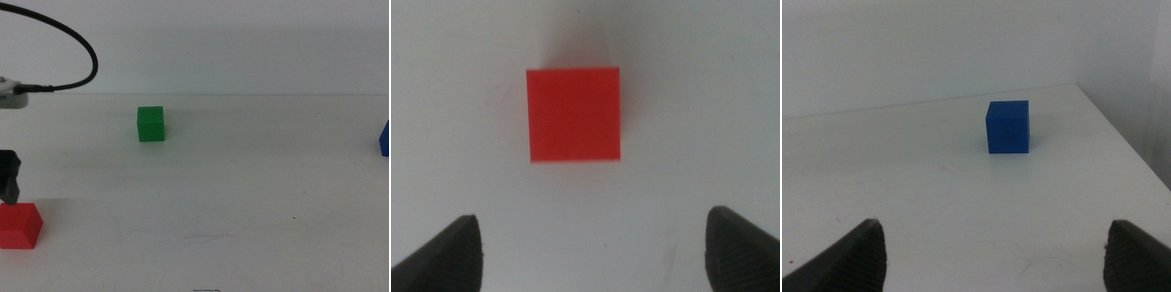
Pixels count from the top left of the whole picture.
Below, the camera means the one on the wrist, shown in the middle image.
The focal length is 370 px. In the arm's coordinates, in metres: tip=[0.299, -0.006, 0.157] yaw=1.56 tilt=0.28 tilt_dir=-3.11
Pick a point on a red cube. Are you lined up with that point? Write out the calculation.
Red cube: at (574, 114)
Where the gripper would land: (595, 169)
Offset right in the picture ≈ -0.010 m
Offset up in the picture ≈ 0.038 m
Picture right, in the arm's axes = (cos(yaw), sin(yaw)) = (cos(1.56), sin(1.56)) = (0.011, 1.000)
Picture up, in the arm's axes = (-sin(yaw), cos(yaw)) = (-1.000, 0.011)
Move = offset right · picture right + offset up · picture up = -0.010 · (0.011, 1.000) + 0.038 · (-1.000, 0.011) = (-0.038, -0.010) m
Target = tip + move = (0.299, -0.006) + (-0.038, -0.010) = (0.261, -0.016) m
Distance to move = √((-0.038)² + (-0.010)²) = 0.039 m
Lined up (within 0.02 m)? 0.039 ≥ 0.02, so no
